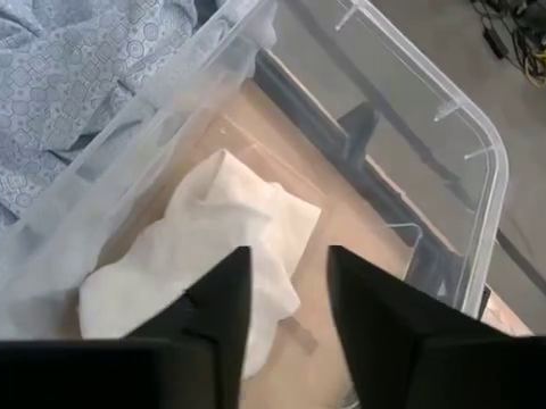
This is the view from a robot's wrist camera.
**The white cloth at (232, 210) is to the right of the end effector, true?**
no

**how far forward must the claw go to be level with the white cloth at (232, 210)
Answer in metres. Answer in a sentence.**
Along the gripper's pointing direction, the white cloth at (232, 210) lies ahead of the fingertips by 0.151 m.

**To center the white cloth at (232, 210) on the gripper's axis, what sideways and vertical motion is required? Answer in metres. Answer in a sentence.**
Aligning the claw with the white cloth at (232, 210) in the gripper's frame takes 0.032 m left and 0.042 m down.

